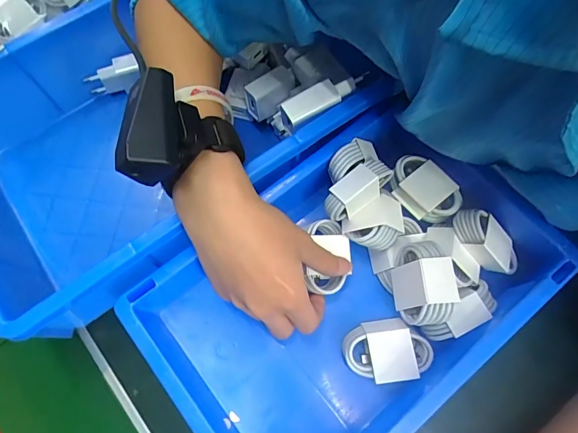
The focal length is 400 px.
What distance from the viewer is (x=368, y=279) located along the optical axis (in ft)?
1.197

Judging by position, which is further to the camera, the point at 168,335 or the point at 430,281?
the point at 168,335

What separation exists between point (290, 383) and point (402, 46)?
270mm

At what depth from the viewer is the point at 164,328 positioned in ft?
1.134

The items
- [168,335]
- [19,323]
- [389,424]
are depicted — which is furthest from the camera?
[168,335]

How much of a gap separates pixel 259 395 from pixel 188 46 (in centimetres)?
29.3

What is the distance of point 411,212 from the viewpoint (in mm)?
365

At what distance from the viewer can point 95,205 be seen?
39.7 centimetres

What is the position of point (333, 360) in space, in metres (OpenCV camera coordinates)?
(0.037, 0.122, 0.340)

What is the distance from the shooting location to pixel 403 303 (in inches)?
12.91

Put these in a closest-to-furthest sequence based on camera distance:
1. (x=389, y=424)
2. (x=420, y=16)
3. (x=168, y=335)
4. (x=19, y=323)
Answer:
(x=420, y=16), (x=19, y=323), (x=389, y=424), (x=168, y=335)

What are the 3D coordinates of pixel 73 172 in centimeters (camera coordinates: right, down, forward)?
(-21.8, -4.5, 40.6)

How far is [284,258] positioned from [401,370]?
134 millimetres

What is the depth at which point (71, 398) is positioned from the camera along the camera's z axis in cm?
38.1

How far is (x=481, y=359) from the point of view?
11.57 inches

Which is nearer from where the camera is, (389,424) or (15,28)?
(389,424)

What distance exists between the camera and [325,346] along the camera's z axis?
34.4 cm

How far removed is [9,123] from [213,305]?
0.280 metres

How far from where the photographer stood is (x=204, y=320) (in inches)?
14.00

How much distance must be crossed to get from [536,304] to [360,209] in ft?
0.505

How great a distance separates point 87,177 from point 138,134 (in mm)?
208

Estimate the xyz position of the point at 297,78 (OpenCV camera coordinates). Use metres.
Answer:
(0.008, -0.135, 0.393)

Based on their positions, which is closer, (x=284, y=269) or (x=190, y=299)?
(x=284, y=269)
